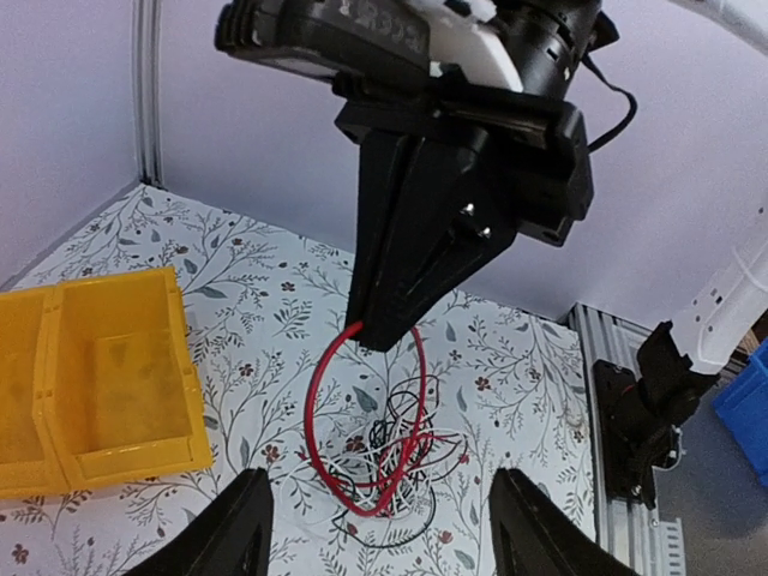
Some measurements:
### The gripper needs to line up with the yellow two-compartment bin at column 102, row 393; what side-to-side move does that take?
left: 25.9 cm

### The yellow two-compartment bin at column 102, row 393 is how far from the camera?
roughly 31.1 cm

